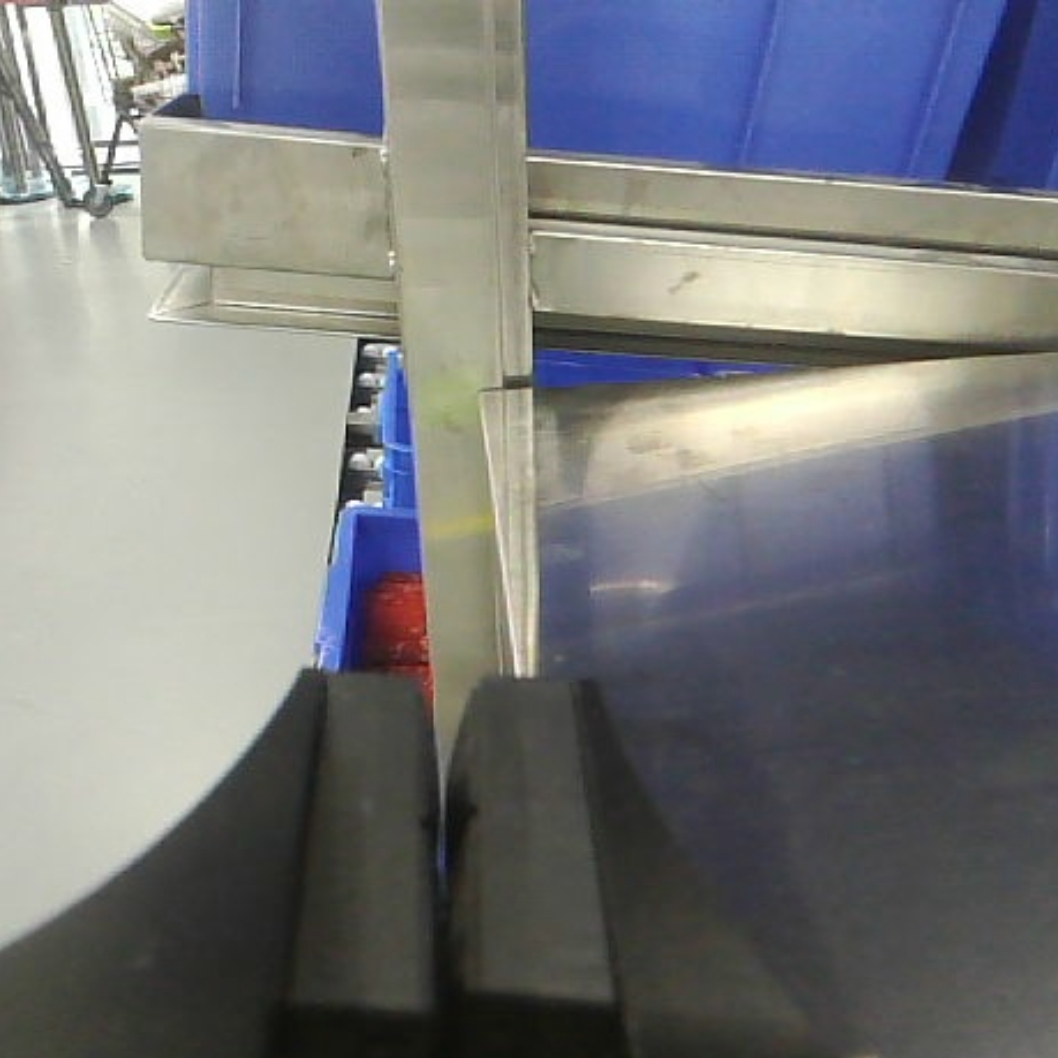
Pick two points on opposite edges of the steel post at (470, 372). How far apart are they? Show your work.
Actual size ≈ 6.1 cm
Opposite edges: (409, 375), (531, 371)
Apparent size = √((531 - 409)² + (375 - 371)²) = 122 px
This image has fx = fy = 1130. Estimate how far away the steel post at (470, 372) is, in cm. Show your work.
Depth = focal length × actual size / apparent size = 1130 × 6.1 / 122 = 56.5 cm
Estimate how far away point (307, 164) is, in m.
0.571
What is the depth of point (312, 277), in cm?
59.8
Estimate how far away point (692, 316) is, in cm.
57.4
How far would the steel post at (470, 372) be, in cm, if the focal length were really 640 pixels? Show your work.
Depth = focal length × actual size / apparent size = 640 × 6.1 / 122 = 32.0 cm
